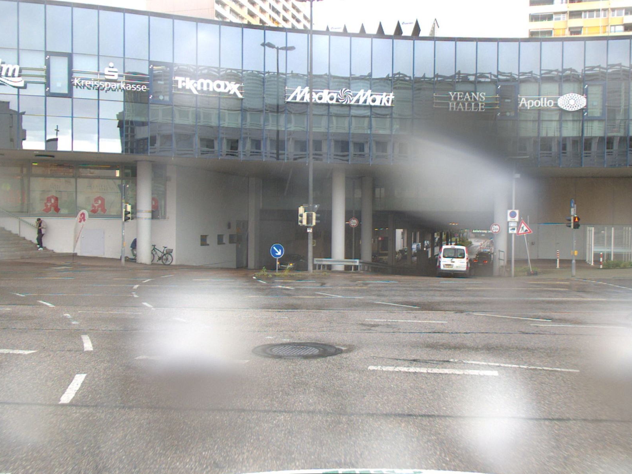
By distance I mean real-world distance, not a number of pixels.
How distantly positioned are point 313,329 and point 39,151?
84.1ft

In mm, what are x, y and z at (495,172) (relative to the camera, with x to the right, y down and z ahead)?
(11158, -3802, 39165)

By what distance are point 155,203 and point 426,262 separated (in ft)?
141

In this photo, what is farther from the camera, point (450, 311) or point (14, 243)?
point (14, 243)

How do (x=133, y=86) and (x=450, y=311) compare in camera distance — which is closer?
(x=450, y=311)

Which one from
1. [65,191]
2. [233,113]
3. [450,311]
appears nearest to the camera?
[450,311]

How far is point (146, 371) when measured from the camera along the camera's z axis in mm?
7279

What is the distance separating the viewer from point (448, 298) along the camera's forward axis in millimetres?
15233

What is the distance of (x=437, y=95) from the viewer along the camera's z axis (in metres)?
35.9

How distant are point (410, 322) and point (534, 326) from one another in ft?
6.88

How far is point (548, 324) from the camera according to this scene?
10998 millimetres

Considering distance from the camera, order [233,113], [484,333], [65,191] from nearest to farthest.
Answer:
[484,333] → [233,113] → [65,191]

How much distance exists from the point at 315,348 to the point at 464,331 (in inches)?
109

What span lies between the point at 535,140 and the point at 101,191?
81.8ft

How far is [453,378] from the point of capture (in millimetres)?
6791

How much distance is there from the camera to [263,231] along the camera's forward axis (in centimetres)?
5175

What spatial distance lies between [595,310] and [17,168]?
34.9m

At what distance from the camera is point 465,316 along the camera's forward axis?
11.9 m

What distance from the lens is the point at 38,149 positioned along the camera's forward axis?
103ft

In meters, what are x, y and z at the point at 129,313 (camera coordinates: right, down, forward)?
(-3.69, 1.45, 12.80)

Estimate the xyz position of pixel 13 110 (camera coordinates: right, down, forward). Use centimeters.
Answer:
(-1437, -576, 3087)

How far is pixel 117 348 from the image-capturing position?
8.71 meters
